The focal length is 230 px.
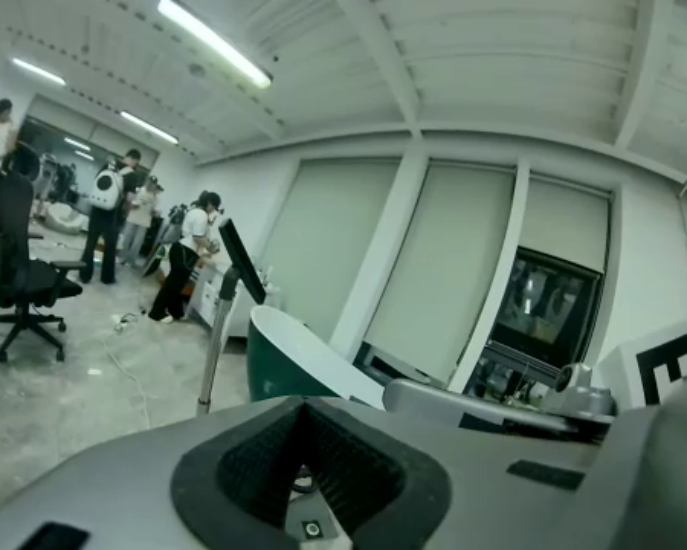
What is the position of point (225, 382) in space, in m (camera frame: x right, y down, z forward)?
(-0.927, 0.875, 1.582)

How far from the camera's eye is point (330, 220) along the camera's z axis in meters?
2.58

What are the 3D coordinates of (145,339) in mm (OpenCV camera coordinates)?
(-1683, 564, 1500)

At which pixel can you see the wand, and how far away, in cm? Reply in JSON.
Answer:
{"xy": [211, 353], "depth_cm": 53.6}

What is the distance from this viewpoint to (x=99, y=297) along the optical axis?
160.0 cm

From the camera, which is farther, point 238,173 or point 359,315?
point 238,173

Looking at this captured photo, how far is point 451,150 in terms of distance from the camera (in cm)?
193.9

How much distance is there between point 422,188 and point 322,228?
3.697 ft

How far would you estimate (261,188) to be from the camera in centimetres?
316.4

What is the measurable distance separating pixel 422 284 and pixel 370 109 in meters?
1.87

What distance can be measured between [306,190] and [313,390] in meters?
2.46

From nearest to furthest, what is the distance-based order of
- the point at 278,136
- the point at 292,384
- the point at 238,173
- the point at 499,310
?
the point at 292,384 < the point at 499,310 < the point at 278,136 < the point at 238,173

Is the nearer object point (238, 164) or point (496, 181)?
point (496, 181)

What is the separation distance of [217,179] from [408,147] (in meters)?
3.73

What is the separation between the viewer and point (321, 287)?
2.40 m

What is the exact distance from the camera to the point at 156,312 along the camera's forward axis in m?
1.91

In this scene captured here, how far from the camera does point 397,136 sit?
2.24 meters

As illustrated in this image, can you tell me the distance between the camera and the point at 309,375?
127.0 centimetres
